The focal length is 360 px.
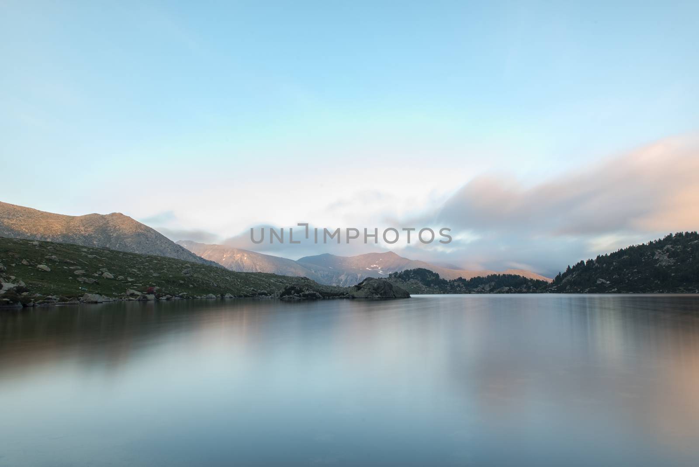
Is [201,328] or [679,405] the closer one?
[679,405]

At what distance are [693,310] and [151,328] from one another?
100515 mm

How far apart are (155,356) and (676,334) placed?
4762 cm

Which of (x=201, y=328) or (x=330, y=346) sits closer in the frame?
(x=330, y=346)

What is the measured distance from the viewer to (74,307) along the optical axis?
64.6m

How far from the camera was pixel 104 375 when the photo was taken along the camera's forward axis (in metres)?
18.4

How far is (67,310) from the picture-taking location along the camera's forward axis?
57.3 meters

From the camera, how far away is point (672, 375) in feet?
63.3

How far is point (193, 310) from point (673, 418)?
2618 inches

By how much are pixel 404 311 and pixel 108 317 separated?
54.1 m

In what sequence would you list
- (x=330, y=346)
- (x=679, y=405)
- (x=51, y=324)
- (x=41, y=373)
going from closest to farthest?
(x=679, y=405)
(x=41, y=373)
(x=330, y=346)
(x=51, y=324)

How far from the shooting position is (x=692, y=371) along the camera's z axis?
20.2 meters

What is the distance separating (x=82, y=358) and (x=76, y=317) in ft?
101

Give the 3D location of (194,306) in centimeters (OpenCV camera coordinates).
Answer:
(-3264, 1542, 7494)

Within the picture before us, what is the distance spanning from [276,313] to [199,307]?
20525 millimetres

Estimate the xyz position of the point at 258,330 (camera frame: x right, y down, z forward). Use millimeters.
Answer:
(-9871, 10584, 38719)

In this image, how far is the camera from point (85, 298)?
248ft

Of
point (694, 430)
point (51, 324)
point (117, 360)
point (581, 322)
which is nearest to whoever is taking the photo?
point (694, 430)

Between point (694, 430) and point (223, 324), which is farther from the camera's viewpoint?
point (223, 324)

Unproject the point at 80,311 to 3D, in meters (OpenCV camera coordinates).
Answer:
(-42.68, 12.29, 56.34)

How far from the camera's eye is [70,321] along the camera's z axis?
4212 centimetres

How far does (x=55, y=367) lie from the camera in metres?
20.0

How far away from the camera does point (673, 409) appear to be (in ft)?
45.7
